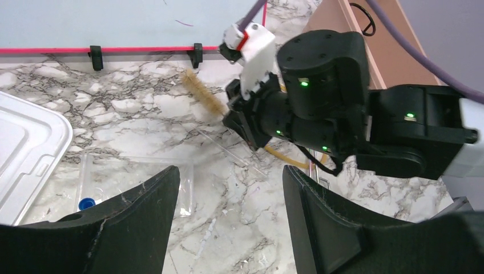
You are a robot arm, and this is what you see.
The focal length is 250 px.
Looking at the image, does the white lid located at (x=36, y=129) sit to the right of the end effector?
no
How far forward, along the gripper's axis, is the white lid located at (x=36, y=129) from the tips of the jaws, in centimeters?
approx. 11.7 cm
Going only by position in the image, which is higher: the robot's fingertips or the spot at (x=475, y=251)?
the robot's fingertips
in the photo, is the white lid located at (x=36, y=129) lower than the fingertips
no
